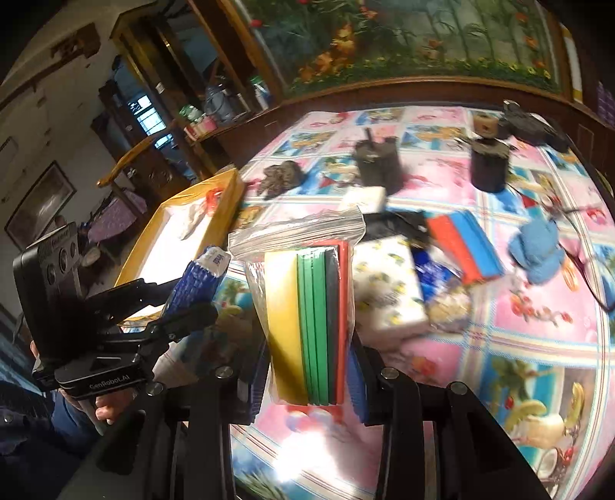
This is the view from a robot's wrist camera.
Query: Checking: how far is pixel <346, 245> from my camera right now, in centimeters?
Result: 10 centimeters
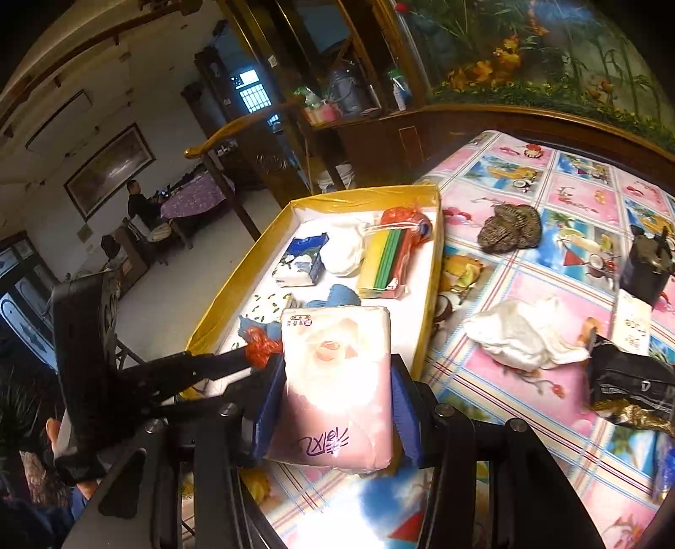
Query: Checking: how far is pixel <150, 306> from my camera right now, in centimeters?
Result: 245 centimeters
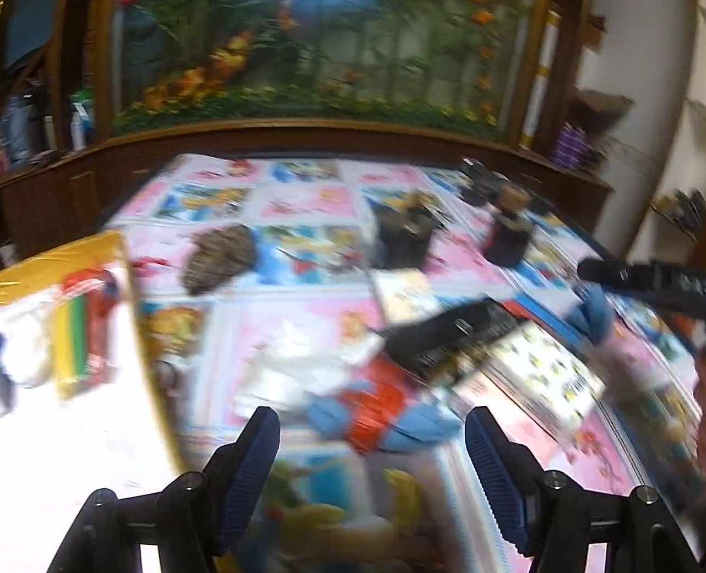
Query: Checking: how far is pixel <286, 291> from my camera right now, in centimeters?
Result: 30 centimeters
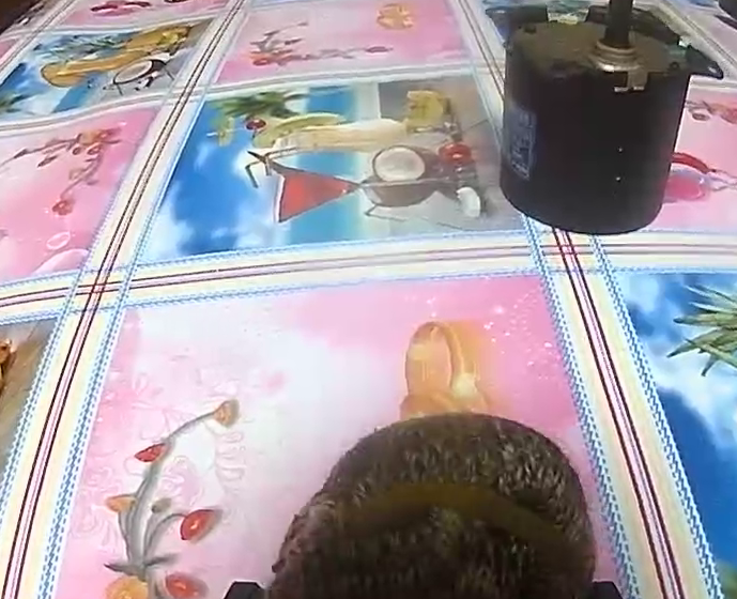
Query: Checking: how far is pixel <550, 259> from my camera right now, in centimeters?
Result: 20 centimeters
